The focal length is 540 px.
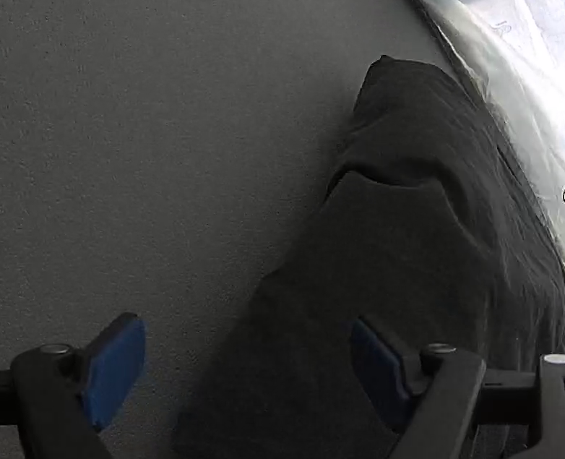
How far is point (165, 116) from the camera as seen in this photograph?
0.232 m

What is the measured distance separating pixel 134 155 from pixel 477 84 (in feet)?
1.351

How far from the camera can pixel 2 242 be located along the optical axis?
17.0cm

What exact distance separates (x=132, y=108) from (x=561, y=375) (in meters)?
0.192

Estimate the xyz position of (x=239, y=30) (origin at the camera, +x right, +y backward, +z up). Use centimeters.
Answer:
(-2.2, -27.8, 10.7)

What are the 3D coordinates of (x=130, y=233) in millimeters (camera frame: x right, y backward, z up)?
(-61, -211, -2)

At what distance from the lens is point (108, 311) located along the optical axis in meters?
0.199

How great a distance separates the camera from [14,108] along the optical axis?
7.03 inches

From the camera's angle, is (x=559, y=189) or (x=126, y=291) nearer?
(x=126, y=291)

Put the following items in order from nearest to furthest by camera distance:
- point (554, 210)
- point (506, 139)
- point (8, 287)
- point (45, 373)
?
point (45, 373) → point (8, 287) → point (506, 139) → point (554, 210)

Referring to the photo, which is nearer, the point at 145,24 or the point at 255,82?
the point at 145,24

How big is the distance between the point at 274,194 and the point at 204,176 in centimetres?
4.6

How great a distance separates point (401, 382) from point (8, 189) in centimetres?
14.7

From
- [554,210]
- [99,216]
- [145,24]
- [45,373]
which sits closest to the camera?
[45,373]

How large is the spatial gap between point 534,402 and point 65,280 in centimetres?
16.0

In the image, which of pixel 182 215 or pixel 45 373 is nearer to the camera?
pixel 45 373

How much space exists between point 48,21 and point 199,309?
13.7 centimetres

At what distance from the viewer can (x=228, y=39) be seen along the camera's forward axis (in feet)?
0.886

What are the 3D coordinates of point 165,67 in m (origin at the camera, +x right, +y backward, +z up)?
(-0.053, -0.236, 0.074)

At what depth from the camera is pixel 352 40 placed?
36.3 centimetres

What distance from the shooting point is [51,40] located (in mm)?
193

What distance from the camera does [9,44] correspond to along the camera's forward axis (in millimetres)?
179

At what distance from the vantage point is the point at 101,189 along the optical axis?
20.3 centimetres
